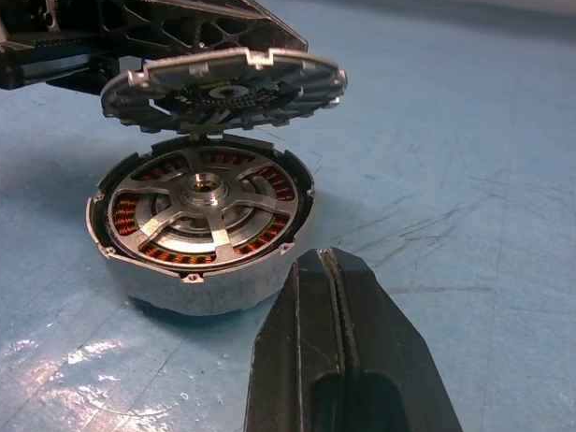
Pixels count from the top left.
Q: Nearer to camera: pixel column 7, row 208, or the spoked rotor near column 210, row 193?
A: the spoked rotor near column 210, row 193
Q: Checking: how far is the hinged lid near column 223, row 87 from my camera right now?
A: About 11.3 centimetres from the camera.
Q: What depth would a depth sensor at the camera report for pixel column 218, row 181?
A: Around 16.2 centimetres.
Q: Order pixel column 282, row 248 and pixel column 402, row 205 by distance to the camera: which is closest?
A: Pixel column 282, row 248, it seems.
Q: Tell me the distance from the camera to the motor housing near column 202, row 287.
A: I'd say 12.8 centimetres.
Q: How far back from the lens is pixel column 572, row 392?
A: Around 13.9 centimetres.
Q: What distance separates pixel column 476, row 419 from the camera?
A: Looks like 13.0 centimetres.
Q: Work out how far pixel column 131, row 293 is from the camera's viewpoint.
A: Around 14.0 centimetres.
